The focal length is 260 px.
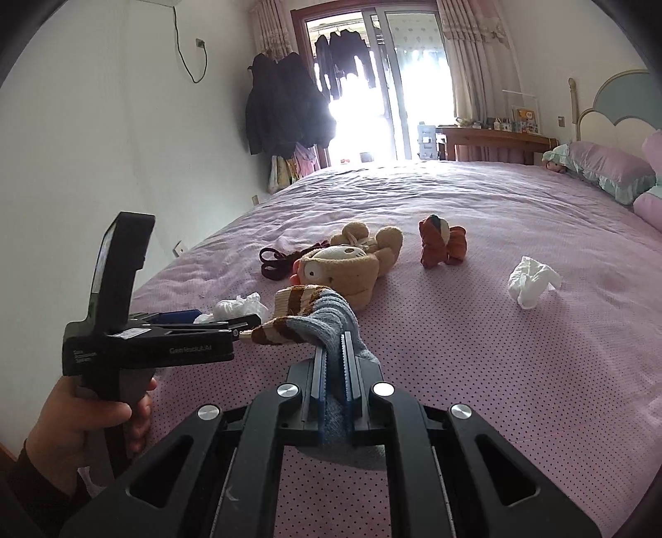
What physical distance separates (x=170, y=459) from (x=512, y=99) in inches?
112.82

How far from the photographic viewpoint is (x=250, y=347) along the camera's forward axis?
229mm

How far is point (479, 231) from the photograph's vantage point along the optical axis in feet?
1.197

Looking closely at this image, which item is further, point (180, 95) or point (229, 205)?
point (229, 205)

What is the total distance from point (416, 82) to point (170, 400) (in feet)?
9.406

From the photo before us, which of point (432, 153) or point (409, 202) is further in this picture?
point (432, 153)

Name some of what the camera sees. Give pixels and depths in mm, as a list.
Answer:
- small red-brown toy (440, 246): 273 mm

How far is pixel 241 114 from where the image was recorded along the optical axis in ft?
5.654

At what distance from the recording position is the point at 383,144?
233.3 centimetres

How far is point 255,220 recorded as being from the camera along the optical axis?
0.624 metres

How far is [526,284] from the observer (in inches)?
7.33

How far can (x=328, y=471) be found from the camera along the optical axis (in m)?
0.121

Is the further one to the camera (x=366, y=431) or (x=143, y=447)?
(x=143, y=447)

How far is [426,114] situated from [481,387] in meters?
2.657

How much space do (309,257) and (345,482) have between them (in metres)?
0.210

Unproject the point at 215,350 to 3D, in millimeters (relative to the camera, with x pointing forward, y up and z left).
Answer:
(147, -47, 74)

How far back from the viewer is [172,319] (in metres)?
0.216

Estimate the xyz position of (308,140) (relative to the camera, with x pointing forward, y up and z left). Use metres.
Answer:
(1.999, 1.208, 0.188)
